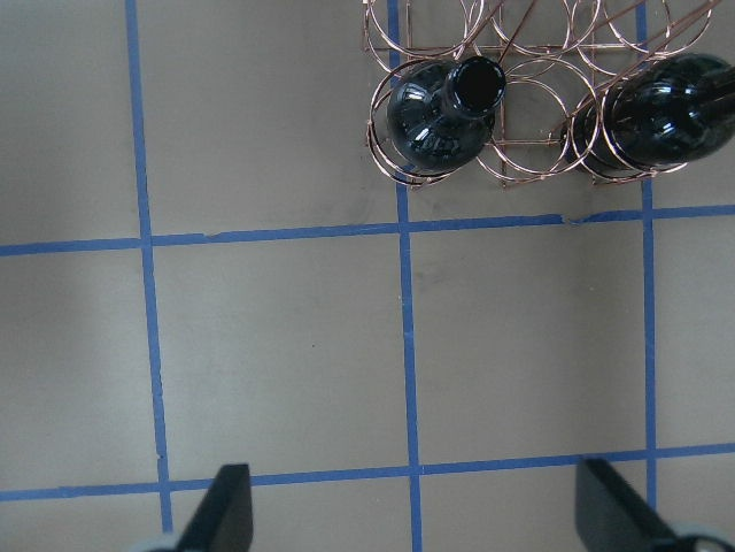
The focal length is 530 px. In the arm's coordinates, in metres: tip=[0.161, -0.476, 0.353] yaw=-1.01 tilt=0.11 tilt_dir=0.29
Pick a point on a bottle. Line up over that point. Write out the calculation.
Bottle: at (442, 104)
Going straight down, the gripper lands at: (372, 335)
Gap right in the picture ≈ 0.033 m
Gap up in the picture ≈ 0.150 m
Picture right, in the arm's axes = (cos(yaw), sin(yaw)) = (cos(-1.01), sin(-1.01)) = (0.532, -0.847)
Picture up, in the arm's axes = (-sin(yaw), cos(yaw)) = (0.847, 0.532)
Move = gap right · picture right + gap up · picture up = 0.033 · (0.532, -0.847) + 0.150 · (0.847, 0.532) = (0.145, 0.052) m
Target = tip + move = (0.161, -0.476) + (0.145, 0.052) = (0.306, -0.424) m
Length of the move = √(0.145² + 0.052²) = 0.154 m
Lined up before the move (within 0.02 m)? 0.154 ≥ 0.02, so no
